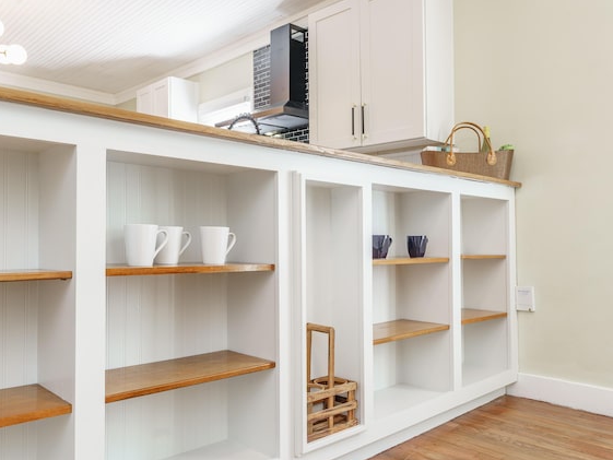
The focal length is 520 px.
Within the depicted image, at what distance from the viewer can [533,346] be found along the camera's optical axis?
2680 mm

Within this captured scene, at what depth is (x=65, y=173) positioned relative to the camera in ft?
4.18

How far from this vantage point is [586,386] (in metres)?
2.47

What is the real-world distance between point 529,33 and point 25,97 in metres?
2.49

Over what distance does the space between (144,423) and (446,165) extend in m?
1.83

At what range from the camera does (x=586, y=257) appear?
8.23 ft

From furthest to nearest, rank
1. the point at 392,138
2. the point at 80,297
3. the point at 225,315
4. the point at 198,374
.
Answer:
the point at 392,138 → the point at 225,315 → the point at 198,374 → the point at 80,297

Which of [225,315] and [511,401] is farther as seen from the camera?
[511,401]

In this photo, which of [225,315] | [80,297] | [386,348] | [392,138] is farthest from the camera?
[392,138]

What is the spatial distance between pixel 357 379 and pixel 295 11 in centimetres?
303

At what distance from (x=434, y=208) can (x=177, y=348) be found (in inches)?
52.3

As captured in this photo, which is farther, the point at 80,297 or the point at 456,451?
the point at 456,451

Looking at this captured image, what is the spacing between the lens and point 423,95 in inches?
111

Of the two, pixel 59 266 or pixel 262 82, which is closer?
pixel 59 266

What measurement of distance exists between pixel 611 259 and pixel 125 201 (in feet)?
7.01

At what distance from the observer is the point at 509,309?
270 centimetres

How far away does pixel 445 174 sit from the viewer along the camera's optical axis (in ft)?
7.45

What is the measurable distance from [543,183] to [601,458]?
51.5 inches

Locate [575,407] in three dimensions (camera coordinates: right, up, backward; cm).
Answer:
(126, -83, -248)

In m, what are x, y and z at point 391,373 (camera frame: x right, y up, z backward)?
(0.40, -0.67, -2.45)

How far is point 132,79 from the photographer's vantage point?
17.8ft

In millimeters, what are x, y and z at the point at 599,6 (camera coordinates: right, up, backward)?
(1375, 1053, -2502)

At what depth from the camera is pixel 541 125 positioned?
2669 mm
